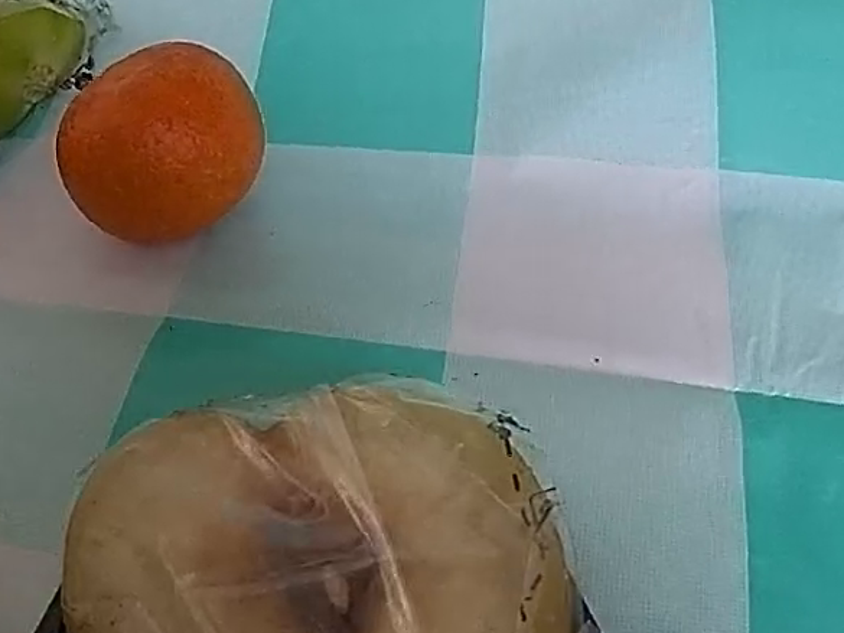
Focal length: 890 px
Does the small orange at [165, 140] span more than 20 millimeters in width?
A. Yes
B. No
A. Yes
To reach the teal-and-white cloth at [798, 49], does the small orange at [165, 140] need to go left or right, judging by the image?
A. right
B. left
A. right
